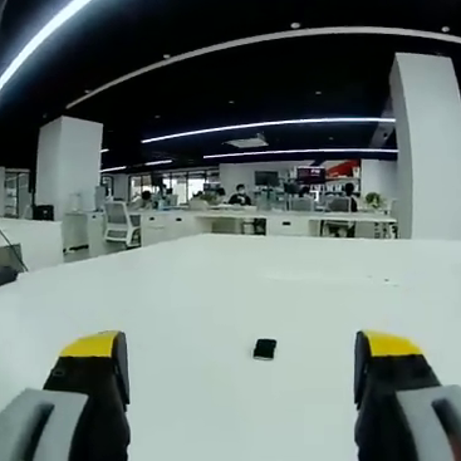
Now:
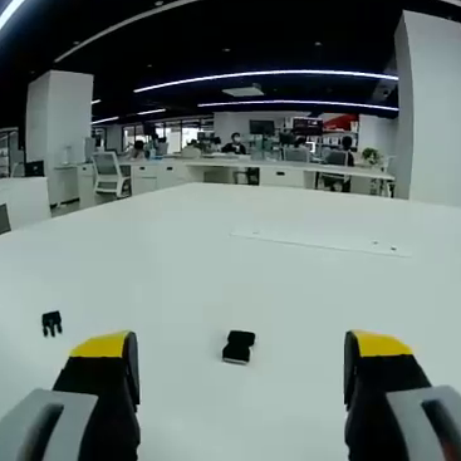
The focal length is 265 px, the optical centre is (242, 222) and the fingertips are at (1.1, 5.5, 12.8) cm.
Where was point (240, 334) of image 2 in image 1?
[265, 341]
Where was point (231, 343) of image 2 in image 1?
[258, 348]
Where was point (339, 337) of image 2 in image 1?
[350, 339]
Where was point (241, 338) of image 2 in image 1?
[266, 344]
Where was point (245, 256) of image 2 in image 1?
[262, 292]
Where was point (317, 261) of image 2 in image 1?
[324, 294]
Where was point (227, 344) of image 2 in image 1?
[255, 349]
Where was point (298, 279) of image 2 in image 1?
[308, 307]
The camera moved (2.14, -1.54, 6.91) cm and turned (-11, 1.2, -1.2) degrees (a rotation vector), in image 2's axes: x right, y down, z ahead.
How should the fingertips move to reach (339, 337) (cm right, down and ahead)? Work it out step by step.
Same point in image 1: (350, 339)
Lens distortion: too large to triangulate
Depth ≈ 19.1 cm
Right of the camera ≈ 7.9 cm
Down from the camera ≈ 9.3 cm
From the fingertips = (right, down, depth) − fingertips = (7.9, 9.3, 19.1) − (1.1, 5.5, 12.8) = (6.8, 3.8, 6.3) cm
Between the fingers? no
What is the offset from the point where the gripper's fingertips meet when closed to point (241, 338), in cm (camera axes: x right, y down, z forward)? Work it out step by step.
Same point in image 1: (266, 344)
Lens distortion: too large to triangulate
Depth ≈ 18.3 cm
Right of the camera ≈ -0.1 cm
Down from the camera ≈ 8.6 cm
From the fingertips = (right, down, depth) − fingertips = (-0.1, 8.6, 18.3) − (1.1, 5.5, 12.8) = (-1.2, 3.1, 5.5) cm
Between the fingers? no
